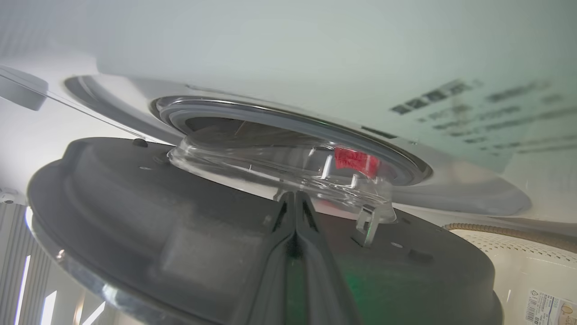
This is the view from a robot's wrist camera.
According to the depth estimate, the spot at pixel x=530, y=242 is twenty-nine centimetres from the camera.
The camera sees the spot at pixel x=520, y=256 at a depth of thirty-five centimetres.
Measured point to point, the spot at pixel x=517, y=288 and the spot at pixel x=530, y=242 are sixteen centimetres apart.
